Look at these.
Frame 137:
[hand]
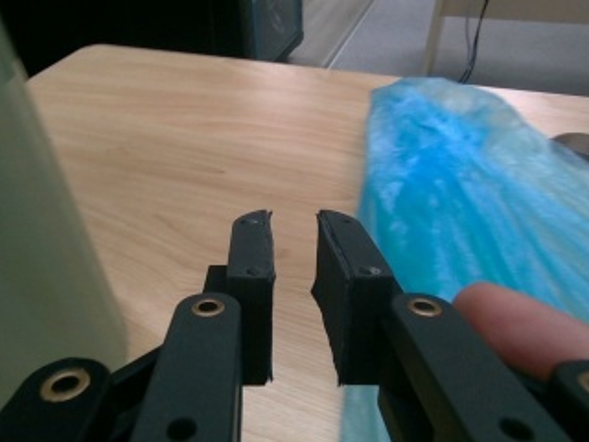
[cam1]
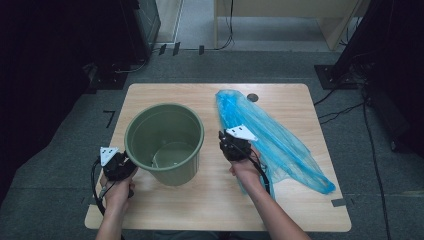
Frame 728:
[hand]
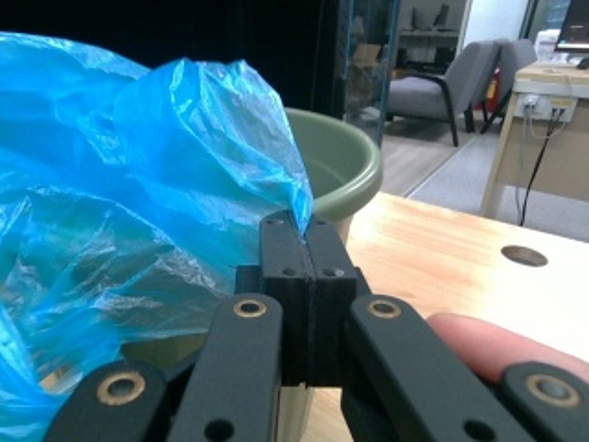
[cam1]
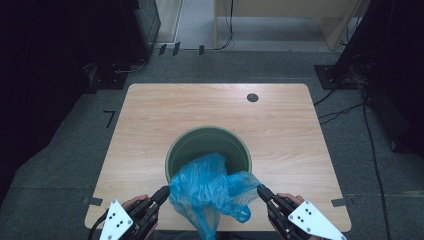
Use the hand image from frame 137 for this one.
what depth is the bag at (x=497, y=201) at 25.8cm
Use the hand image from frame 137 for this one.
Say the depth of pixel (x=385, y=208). 23.9cm
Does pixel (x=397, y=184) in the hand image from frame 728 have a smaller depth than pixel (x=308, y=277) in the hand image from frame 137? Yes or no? no
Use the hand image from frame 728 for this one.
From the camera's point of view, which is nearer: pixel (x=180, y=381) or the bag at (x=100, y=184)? pixel (x=180, y=381)
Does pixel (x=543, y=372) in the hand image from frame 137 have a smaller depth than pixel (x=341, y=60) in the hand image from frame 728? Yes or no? yes
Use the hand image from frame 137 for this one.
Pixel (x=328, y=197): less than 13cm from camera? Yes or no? no
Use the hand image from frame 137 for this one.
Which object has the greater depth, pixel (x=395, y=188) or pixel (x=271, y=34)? pixel (x=271, y=34)
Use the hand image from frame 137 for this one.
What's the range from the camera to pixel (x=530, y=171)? 28.5cm
